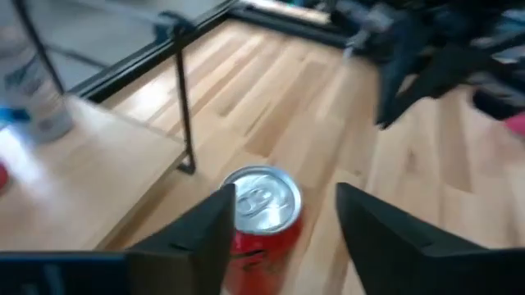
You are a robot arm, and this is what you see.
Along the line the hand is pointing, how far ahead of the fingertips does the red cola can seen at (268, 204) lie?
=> About 0.050 m along the axis.
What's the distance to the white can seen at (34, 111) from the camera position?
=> The depth is 0.260 m.
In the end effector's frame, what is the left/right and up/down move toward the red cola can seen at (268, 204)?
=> Move the gripper 0.008 m left and 0.034 m down.
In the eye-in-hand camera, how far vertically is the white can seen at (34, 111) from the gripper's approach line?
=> Should be 0.003 m up.
